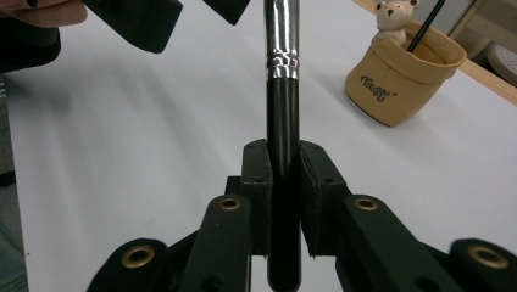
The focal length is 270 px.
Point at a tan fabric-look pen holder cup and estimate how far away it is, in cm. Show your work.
Location: (395, 79)
Edges: (372, 41), (430, 96)
Size in pixels = √((430 - 372)² + (96 - 41)²) = 80 px
Physical size ≈ 7.4 cm
Depth = focal length × physical size / size in pixels = 270 × 7.4 / 80 = 25.0 cm
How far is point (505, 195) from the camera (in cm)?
23.9
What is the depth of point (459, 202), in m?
0.227
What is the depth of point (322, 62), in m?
0.334
